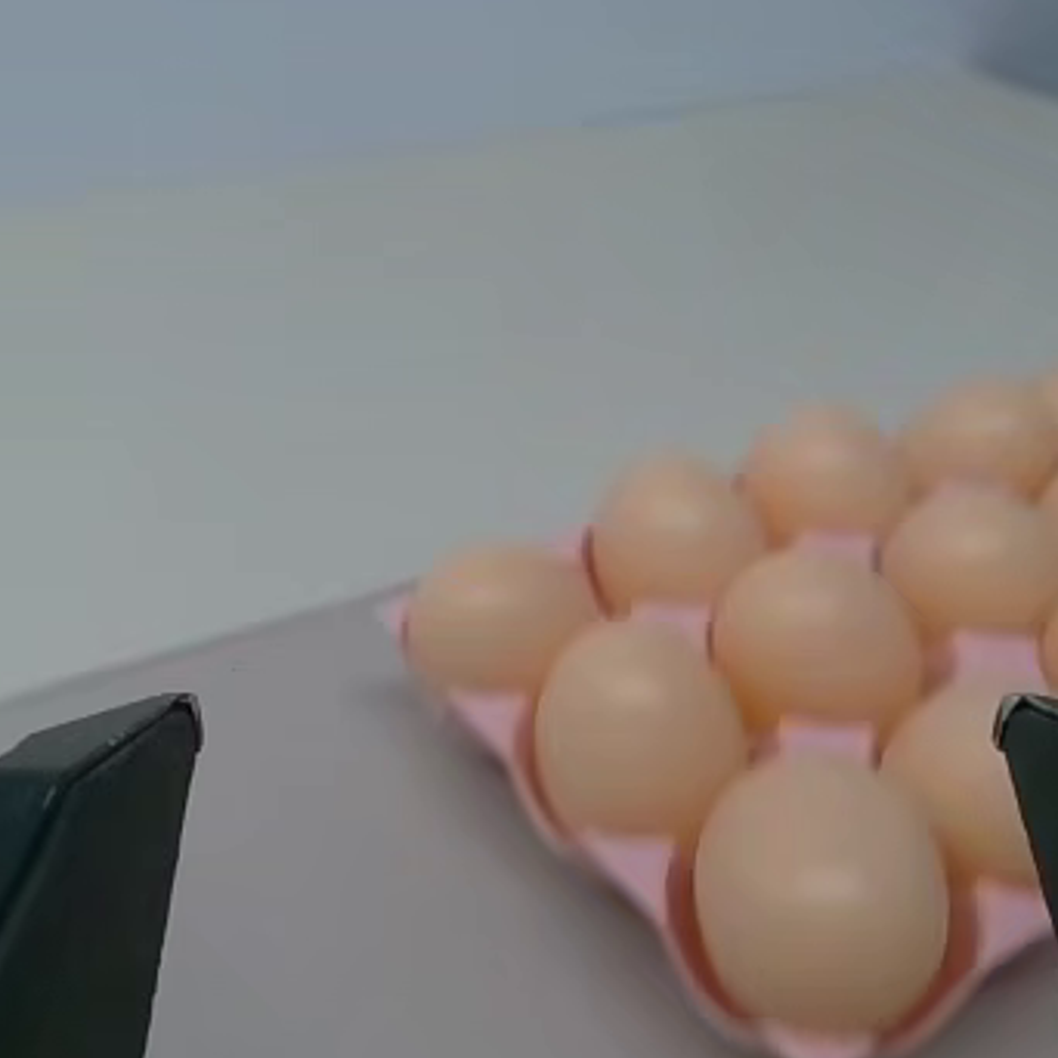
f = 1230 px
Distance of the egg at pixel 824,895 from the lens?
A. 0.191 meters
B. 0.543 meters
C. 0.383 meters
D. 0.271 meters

A

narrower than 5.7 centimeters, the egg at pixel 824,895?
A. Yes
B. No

A

